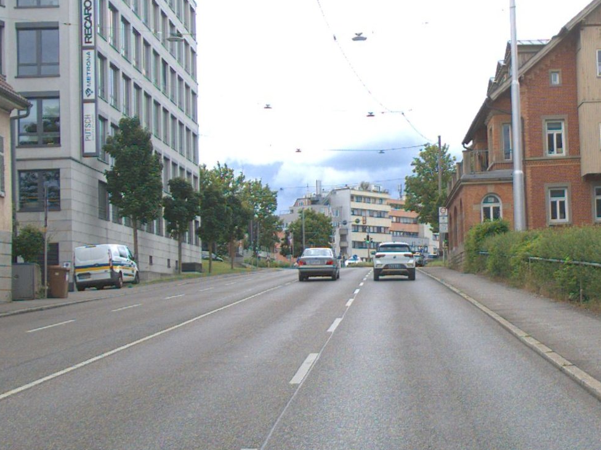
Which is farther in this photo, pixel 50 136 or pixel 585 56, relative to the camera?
pixel 50 136

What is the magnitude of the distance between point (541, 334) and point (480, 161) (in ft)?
144

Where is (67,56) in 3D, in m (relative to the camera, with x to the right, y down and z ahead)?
(-11.71, -8.12, 52.14)

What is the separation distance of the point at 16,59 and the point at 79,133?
4599mm

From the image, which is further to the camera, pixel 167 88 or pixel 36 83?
pixel 167 88

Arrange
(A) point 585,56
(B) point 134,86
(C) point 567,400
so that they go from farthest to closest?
1. (B) point 134,86
2. (A) point 585,56
3. (C) point 567,400

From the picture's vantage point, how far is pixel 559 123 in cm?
5007

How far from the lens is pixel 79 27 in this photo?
53855mm

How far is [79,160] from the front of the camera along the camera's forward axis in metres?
53.2

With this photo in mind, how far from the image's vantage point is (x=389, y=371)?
11.7 meters

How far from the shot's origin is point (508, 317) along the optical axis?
18.3 m

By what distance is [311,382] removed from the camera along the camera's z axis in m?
11.0

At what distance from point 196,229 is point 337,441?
69.8 m

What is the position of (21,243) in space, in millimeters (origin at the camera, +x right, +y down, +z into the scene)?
(-9238, 585, 34432)

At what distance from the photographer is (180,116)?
260ft

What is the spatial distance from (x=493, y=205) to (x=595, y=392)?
40.9 metres

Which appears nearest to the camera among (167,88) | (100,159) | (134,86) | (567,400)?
(567,400)

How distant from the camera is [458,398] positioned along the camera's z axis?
9574 millimetres

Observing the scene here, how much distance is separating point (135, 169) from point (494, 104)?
19.5 m

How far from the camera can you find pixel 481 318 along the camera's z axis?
19088 millimetres

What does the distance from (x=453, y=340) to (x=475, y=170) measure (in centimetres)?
4760

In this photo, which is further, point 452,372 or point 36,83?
point 36,83

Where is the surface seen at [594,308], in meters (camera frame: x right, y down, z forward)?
(5.76, 1.58, 19.02)
